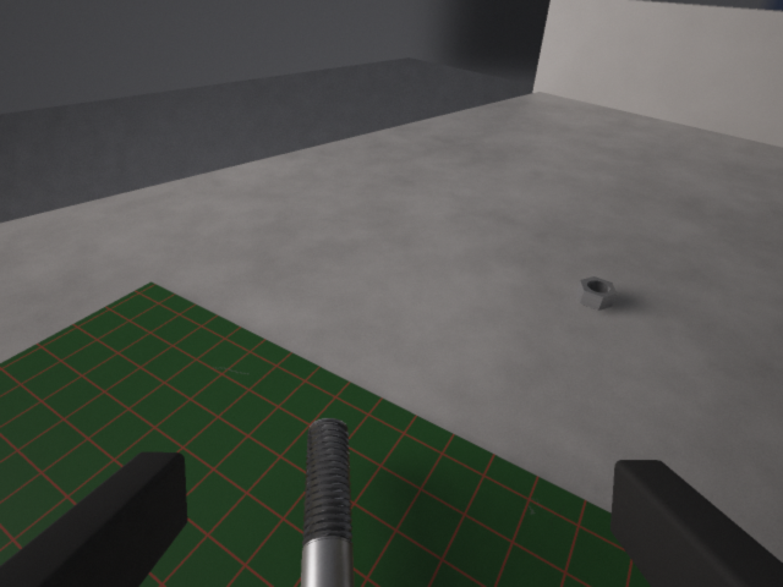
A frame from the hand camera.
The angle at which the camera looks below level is 37°.
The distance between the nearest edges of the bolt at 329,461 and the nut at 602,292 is 0.17 meters.
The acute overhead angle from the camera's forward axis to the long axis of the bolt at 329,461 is 7°.
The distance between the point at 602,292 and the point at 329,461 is 0.20 meters.
